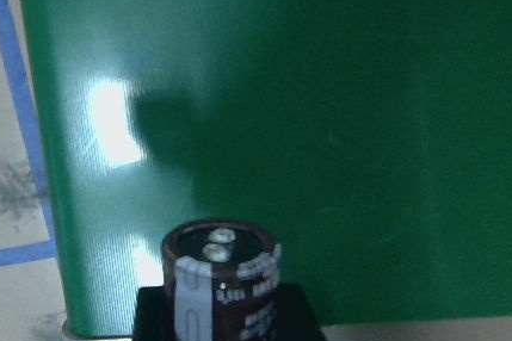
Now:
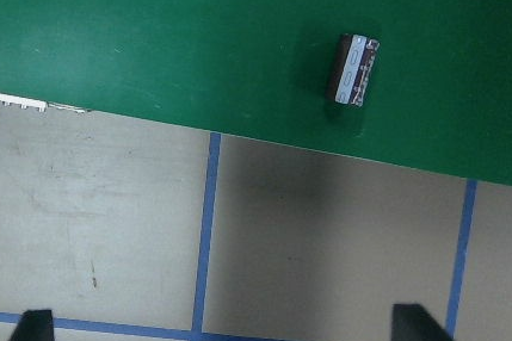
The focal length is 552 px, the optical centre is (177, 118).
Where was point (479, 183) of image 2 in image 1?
out of view
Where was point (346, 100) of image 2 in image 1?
out of view
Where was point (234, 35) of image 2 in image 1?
out of view
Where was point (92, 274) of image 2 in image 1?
out of view
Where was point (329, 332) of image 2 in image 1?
out of view
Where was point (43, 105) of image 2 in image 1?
hidden
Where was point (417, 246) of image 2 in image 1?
out of view
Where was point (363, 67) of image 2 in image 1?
out of view
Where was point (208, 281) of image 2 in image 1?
out of view
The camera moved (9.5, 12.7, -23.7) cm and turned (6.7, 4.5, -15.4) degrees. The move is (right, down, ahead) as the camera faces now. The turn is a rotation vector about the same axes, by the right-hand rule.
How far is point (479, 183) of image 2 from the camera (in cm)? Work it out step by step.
Match in image 1: out of view, so can't triangulate
Depth ≈ 51.6 cm
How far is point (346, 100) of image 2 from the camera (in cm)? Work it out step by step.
Match in image 1: out of view, so can't triangulate
Depth ≈ 42.7 cm
